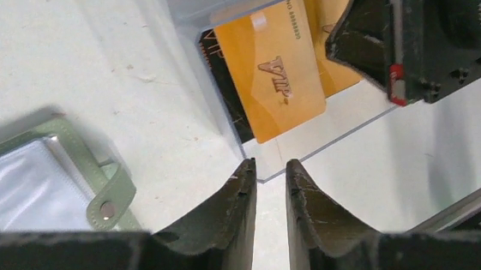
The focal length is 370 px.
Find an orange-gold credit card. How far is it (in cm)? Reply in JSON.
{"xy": [267, 45], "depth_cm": 22.7}
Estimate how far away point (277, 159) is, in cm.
28.9
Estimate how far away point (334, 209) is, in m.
0.094
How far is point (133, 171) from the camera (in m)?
0.247
